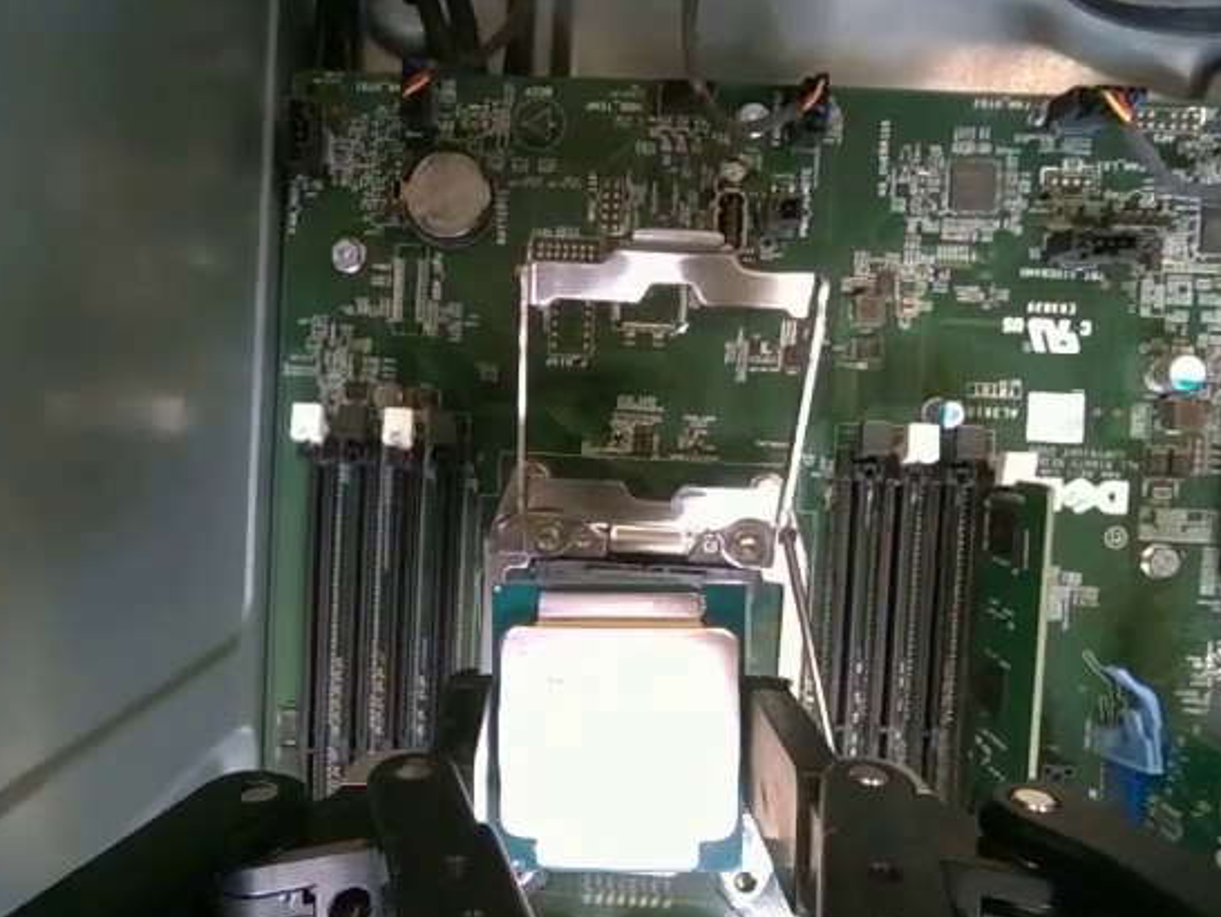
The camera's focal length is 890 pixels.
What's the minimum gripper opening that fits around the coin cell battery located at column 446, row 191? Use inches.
0.8 in
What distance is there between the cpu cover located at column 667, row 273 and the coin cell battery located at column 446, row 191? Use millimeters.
60 mm
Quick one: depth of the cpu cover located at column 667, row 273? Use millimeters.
175 mm
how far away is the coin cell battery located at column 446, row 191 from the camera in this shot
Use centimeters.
20.4 cm
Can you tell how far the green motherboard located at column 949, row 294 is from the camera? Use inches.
8.1 in
